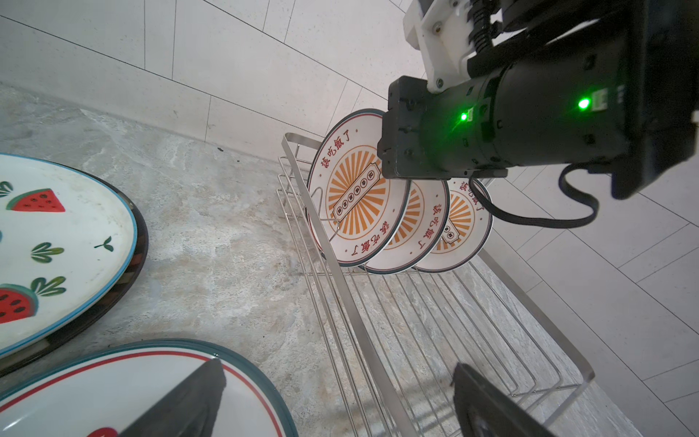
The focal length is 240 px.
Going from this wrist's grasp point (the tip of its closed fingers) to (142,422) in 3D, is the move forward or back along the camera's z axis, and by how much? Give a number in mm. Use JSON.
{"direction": "back", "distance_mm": 32}

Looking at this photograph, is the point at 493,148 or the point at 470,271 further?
the point at 470,271

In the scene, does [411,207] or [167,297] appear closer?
[167,297]

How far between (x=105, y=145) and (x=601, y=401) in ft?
3.078

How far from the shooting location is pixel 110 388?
160mm

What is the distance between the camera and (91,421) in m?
0.150

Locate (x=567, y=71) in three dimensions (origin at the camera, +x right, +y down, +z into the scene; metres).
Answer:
(0.096, -0.063, 0.101)

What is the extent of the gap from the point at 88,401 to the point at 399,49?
24.78 inches

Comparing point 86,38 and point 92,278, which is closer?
point 92,278

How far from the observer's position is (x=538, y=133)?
11.7cm

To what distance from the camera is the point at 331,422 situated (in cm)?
23.1

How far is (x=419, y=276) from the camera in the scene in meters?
0.470

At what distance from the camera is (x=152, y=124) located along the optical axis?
0.450m

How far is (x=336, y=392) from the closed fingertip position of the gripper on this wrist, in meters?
0.189

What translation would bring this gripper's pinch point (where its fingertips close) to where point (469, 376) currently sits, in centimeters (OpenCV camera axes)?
(4.6, -0.5, -1.1)

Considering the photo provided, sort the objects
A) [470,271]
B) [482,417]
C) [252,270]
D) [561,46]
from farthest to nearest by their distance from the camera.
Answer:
1. [470,271]
2. [252,270]
3. [561,46]
4. [482,417]

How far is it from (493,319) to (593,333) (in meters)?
0.298

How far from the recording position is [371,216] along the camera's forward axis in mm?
280

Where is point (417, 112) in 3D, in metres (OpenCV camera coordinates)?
(0.059, -0.084, 0.181)

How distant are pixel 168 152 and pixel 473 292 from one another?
63.3 cm

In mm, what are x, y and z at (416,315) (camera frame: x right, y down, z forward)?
(126, 123, 389)

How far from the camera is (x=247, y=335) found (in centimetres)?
25.2

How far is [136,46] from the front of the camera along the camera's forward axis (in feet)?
1.239

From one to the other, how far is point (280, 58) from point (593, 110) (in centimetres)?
47.6

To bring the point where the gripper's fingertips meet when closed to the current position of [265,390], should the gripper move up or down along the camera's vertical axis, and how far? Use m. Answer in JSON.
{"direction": "down", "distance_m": 0.065}

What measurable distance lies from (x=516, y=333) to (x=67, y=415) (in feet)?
2.075

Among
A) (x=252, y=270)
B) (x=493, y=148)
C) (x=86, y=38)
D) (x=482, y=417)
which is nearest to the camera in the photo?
(x=482, y=417)
